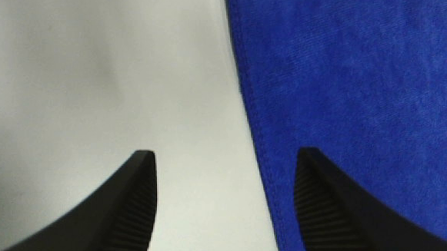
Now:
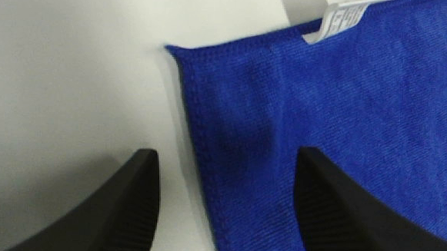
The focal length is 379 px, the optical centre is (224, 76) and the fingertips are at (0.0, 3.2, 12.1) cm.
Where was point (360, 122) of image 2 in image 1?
[364, 1]
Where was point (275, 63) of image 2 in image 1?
out of view
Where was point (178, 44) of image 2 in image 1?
out of view
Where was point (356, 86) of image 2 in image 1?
out of view
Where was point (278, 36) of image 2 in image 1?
out of view
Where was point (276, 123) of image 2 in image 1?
out of view
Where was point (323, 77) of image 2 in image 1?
out of view
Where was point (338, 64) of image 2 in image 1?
out of view
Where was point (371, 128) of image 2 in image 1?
[373, 8]
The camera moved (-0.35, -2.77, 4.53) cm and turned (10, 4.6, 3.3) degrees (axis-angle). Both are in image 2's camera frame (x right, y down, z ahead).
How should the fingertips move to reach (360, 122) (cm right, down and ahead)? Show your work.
In image 1: (364, 1)
Lens distortion: small
Without the rotation = (364, 1) rotated by (-10, -4.6, -3.3) degrees = (325, 62)
Disparity in y = 62 − 122 = -60 px
Pixels from centre = 62 − 76 = -14 px
Depth = (focal length × move down − pixels from centre × move ahead) ÷ disparity = (379 × (-2.77) − (-14) × 4.53) ÷ (-60) = (-1049.83 − (-63.42)) ÷ (-60) = -986.41 ÷ (-60) = 16.4 cm
Right of the camera = (x − centre x) × depth ÷ focal length = (360 − 224) × 16.4 ÷ 379 = 5.9 cm
Down from the camera = (y − centre y) × depth ÷ focal length = (122 − 76) × 16.4 ÷ 379 = 2.0 cm
From the fingertips = (right, down, depth) − fingertips = (5.9, 2.0, 16.4) − (0.0, 3.2, 12.1) = (5.9, -1.2, 4.3) cm
Between the fingers? no
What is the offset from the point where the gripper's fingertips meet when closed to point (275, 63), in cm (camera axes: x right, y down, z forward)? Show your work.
In image 1: out of view, so can't triangulate
Estimated depth ≈ 14.8 cm
Right of the camera = (x − centre x) × depth ÷ focal length = (275 − 224) × 14.8 ÷ 379 = 2.0 cm
Down from the camera = (y − centre y) × depth ÷ focal length = (63 − 76) × 14.8 ÷ 379 = -0.5 cm
From the fingertips = (right, down, depth) − fingertips = (2.0, -0.5, 14.8) − (0.0, 3.2, 12.1) = (2.0, -3.7, 2.7) cm
Between the fingers? no
